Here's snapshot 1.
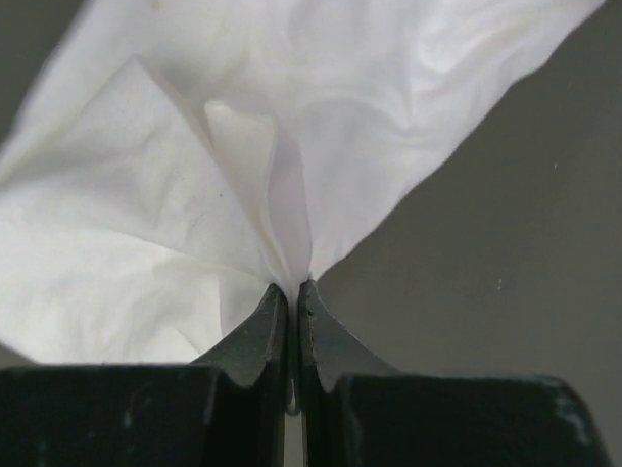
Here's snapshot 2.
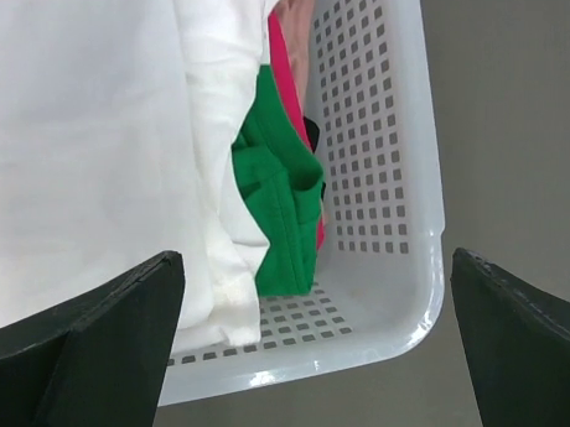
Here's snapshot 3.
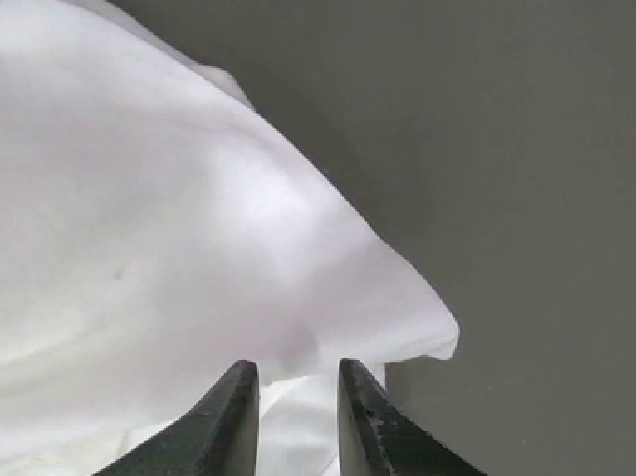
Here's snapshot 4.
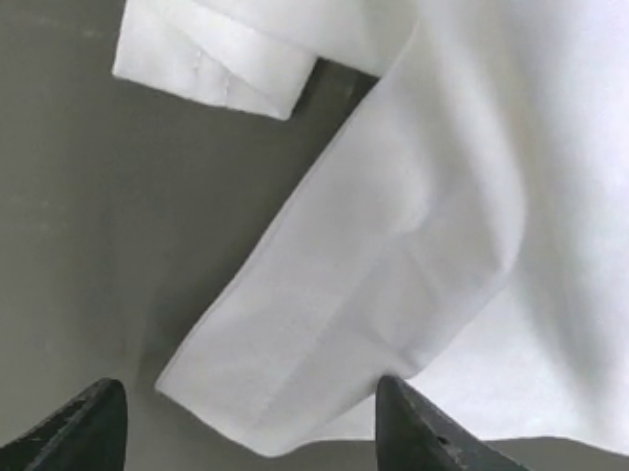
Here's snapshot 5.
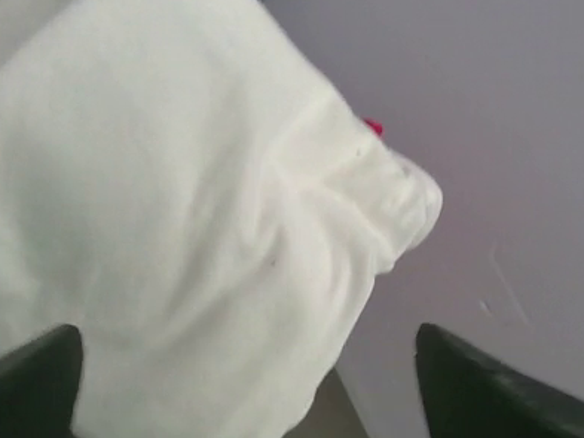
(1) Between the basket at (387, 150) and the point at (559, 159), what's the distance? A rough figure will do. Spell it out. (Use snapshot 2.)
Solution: one hundred ninety-eight millimetres
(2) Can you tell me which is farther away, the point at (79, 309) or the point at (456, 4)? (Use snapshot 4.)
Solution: the point at (79, 309)
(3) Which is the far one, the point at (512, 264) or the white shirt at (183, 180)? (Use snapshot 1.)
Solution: the point at (512, 264)
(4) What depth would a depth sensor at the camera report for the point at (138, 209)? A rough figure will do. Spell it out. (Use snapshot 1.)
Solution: two hundred eleven millimetres
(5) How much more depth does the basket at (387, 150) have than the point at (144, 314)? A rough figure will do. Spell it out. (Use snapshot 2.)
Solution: one hundred fifty-eight millimetres
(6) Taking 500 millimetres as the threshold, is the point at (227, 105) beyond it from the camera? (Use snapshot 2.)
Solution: no
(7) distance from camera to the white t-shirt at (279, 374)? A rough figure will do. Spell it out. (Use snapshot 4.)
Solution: one hundred fifty-one millimetres
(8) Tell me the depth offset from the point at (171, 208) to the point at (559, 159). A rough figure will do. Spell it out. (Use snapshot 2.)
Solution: one hundred forty-three millimetres
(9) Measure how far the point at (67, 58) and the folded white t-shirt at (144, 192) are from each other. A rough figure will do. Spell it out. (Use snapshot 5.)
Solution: fifty-nine millimetres
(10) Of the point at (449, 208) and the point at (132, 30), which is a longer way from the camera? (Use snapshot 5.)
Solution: the point at (449, 208)
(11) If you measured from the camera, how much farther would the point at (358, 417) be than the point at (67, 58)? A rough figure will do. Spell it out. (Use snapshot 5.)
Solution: two hundred forty-eight millimetres
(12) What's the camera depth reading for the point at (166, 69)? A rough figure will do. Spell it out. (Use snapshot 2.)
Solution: two hundred twenty-six millimetres
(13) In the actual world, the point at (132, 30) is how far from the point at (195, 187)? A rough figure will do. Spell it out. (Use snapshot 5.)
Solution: sixty-seven millimetres
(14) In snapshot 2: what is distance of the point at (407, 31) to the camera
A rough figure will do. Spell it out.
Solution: two hundred fifty-three millimetres
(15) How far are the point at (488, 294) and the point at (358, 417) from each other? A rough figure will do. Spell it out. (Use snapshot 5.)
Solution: one hundred forty-five millimetres
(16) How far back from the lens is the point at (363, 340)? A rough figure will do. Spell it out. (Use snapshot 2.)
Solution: two hundred forty-nine millimetres
